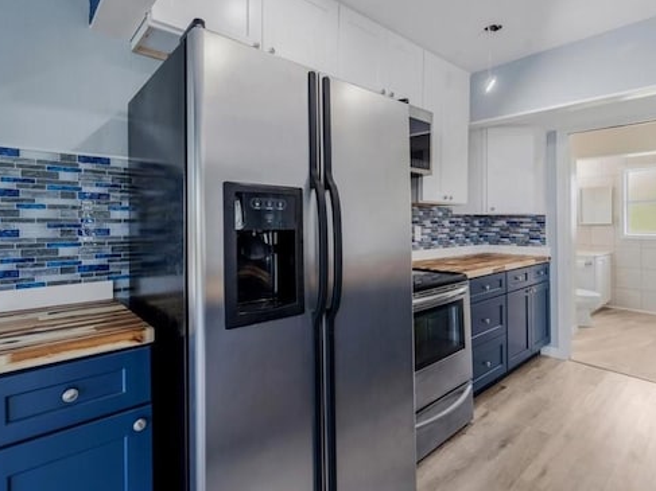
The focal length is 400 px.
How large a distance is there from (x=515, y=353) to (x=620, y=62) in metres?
2.18

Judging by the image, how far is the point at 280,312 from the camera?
130cm

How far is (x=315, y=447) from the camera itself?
1.41 meters

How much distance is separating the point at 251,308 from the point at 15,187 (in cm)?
115

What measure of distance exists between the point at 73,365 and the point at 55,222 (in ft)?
2.68

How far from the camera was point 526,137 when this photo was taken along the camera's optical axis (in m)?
3.41

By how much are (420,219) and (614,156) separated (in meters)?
3.63

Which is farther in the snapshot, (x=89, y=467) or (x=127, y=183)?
(x=127, y=183)

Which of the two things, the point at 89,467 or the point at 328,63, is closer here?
the point at 89,467

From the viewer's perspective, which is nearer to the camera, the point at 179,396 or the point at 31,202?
the point at 179,396

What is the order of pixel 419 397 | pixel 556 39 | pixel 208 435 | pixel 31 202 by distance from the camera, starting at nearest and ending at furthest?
pixel 208 435
pixel 31 202
pixel 419 397
pixel 556 39

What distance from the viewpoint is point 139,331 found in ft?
4.23

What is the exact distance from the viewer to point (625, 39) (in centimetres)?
249

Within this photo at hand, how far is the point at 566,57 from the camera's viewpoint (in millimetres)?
2771

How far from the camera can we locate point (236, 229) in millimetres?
1196

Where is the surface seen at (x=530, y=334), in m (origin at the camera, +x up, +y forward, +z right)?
(-0.75, 3.29, 1.70)

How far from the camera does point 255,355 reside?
124cm

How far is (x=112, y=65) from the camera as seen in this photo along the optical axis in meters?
1.83

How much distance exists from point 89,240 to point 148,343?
0.76 m

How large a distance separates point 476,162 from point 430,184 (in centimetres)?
101

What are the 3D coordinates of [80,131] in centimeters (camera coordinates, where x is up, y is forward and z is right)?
(49, 177, -106)

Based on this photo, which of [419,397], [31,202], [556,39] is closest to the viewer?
[31,202]

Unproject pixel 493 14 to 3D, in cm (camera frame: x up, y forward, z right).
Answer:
(142, 238, 102)
